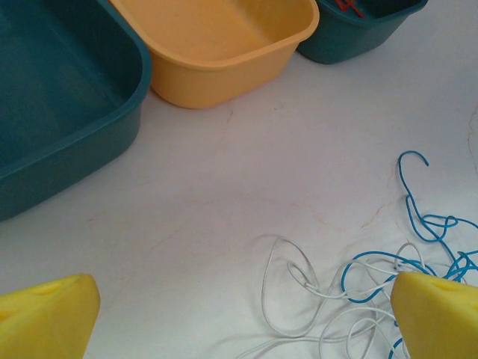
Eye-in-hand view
[request] Horizontally in the photo, is the path from the orange bin at (216,48) to the dark teal bin at (344,35) to the right or to the left?
[reply] Right.
[request] Horizontally, is the gripper on the left of the teal tray at (75,65)? Answer yes or no.
[reply] No.
[request] moving the gripper 100 mm forward: do the fingertips end up past the orange bin at (216,48)? Answer yes or no.
[reply] No.
